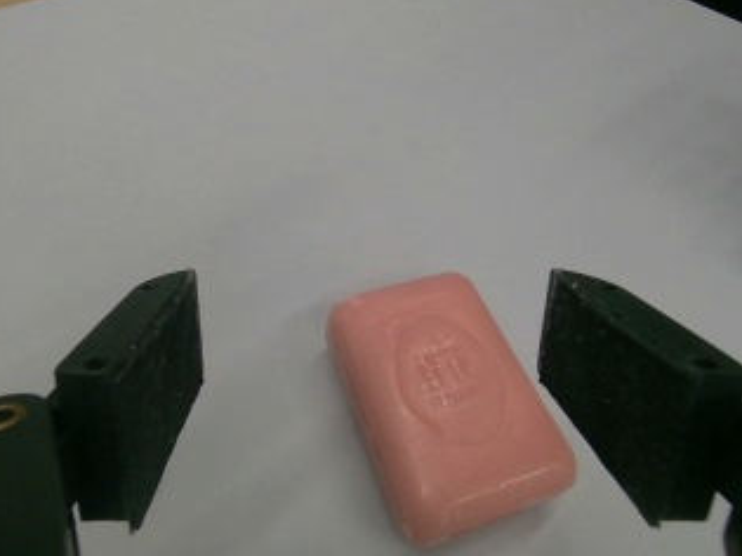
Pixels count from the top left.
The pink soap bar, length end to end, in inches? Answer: Approximately 2.9 inches.
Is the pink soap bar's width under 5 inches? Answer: Yep.
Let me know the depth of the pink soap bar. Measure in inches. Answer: Approximately 5.6 inches.
